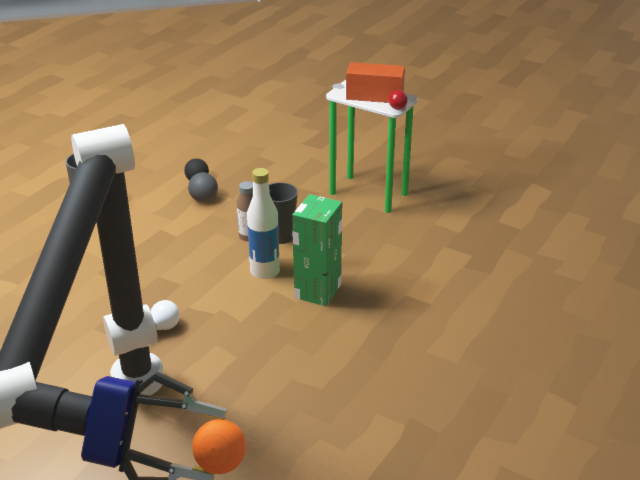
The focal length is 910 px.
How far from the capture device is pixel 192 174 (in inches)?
82.02

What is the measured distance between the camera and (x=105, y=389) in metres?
1.042

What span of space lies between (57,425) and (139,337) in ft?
1.434

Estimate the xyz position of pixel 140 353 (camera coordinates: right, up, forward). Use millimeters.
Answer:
(-299, -189, 1514)

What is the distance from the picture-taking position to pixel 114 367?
1.559 metres

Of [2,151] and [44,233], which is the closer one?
[44,233]

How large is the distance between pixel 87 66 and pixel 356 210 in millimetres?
1079

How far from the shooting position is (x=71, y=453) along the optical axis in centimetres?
144.8

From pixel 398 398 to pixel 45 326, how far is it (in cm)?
65.7

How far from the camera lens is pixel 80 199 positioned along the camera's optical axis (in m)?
1.220

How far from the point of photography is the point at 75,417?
1045mm

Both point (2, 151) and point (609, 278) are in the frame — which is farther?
point (2, 151)

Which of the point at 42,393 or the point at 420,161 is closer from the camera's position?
the point at 42,393

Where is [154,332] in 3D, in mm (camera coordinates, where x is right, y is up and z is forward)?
(-272, -152, 1494)

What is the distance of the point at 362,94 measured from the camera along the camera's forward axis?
6.258ft

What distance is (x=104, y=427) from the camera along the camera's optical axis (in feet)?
3.413

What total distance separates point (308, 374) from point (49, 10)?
1909mm
